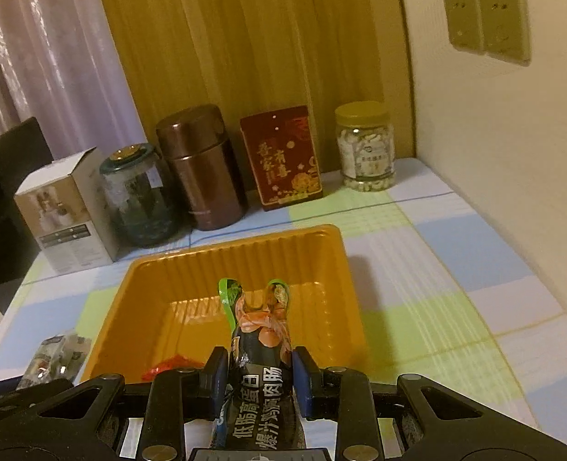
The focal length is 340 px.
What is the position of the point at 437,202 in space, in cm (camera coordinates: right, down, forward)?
(25.2, -5.1, 52.3)

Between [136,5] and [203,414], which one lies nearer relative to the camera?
[203,414]

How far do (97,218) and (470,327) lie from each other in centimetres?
56.1

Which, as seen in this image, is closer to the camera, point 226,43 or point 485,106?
point 485,106

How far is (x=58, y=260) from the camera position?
1.725 ft

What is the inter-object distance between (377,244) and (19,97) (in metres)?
1.58

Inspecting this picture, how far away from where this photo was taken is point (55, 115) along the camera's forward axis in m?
1.24

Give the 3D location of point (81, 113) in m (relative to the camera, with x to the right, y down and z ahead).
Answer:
(-0.860, -0.537, 1.248)

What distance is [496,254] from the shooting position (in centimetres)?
40.0

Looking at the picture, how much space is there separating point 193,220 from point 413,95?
47.8 centimetres

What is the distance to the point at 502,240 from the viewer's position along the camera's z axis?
1.377 ft

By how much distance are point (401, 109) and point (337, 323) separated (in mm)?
469

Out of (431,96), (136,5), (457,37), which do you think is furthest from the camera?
(431,96)

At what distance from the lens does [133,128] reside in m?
1.34

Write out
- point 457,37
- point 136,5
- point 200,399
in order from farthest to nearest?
point 136,5 > point 457,37 > point 200,399

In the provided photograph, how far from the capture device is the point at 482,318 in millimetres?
325

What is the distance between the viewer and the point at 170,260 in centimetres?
41.7

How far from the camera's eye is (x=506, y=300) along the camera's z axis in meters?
0.34

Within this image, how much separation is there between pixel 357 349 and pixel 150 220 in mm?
409

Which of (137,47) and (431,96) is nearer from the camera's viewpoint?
(137,47)

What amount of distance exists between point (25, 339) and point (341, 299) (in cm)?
48.8

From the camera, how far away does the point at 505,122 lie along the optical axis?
368mm

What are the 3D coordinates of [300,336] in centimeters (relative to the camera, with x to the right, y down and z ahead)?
(1.9, 11.4, 35.7)
